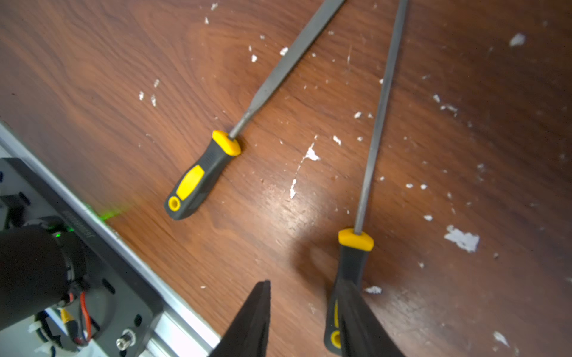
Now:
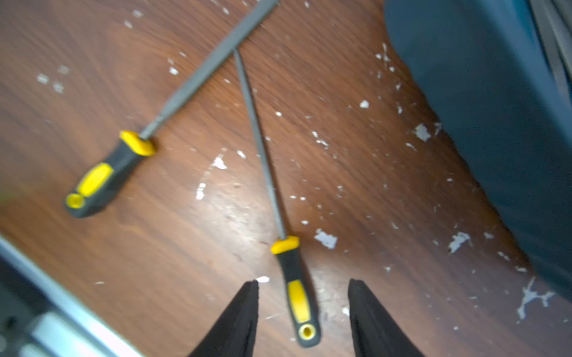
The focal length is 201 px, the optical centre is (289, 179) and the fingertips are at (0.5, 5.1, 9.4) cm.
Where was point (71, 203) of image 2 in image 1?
[171, 206]
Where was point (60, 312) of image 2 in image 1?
[173, 312]
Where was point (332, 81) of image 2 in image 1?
[461, 20]
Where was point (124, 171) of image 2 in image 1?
[214, 173]
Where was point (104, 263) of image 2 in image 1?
[204, 268]
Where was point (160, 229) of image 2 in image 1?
[253, 233]
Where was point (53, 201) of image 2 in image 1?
[159, 209]
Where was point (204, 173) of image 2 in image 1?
[296, 167]
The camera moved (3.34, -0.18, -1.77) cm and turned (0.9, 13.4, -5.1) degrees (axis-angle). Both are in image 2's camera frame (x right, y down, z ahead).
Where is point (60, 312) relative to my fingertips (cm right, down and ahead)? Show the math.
In image 1: (173, 312)
Lens distortion: small
Corrected for the turn = (173, 312) rotated by (-0.9, -13.4, 5.1) degrees = (82, 329)
Shift in x = 82 - 60 = 22 px
Pixels from centre = 82 - 289 = -207 px
Depth = (focal length * move right - pixels from centre * move ahead) / shift = (201 * 3.34 - (-207) * (-1.77)) / 22 = (671.34 - 366.39) / 22 = 304.95 / 22 = 13.9 cm
Right of the camera: about -15.9 cm
Down from the camera: about 8.6 cm
Offset = (right, down, depth) - fingertips = (-15.9, 8.6, 13.9) - (0.5, 5.1, 9.4) = (-16.4, 3.5, 4.5) cm
Between the fingers? no
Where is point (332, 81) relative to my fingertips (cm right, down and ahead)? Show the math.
In image 1: (461, 20)
Lens distortion: small
Corrected for the turn = (461, 20) rotated by (-0.9, -13.4, 5.1) degrees = (401, 60)
Shift in x = 401 - 332 = 69 px
Pixels from centre = 401 - 289 = 112 px
Depth = (focal length * move right - pixels from centre * move ahead) / shift = (201 * 3.34 - 112 * (-1.77)) / 69 = (671.34 - (-198.24)) / 69 = 869.58 / 69 = 12.6 cm
Right of the camera: about 2.7 cm
Down from the camera: about -5.7 cm
Offset = (right, down, depth) - fingertips = (2.7, -5.7, 12.6) - (0.5, 5.1, 9.4) = (2.2, -10.8, 3.2) cm
Between the fingers? no
